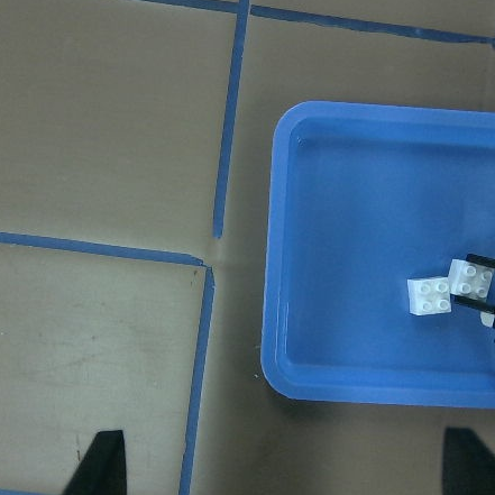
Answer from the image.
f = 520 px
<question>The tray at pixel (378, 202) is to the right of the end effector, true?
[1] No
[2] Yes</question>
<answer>2</answer>
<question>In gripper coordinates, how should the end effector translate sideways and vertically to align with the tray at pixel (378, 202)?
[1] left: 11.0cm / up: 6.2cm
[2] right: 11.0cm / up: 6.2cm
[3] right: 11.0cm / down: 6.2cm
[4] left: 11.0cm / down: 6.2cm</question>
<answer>2</answer>
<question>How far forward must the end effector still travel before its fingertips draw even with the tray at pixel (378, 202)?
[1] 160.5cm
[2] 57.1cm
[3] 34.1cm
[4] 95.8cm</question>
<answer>3</answer>
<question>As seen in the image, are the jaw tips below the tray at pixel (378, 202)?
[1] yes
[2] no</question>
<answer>1</answer>
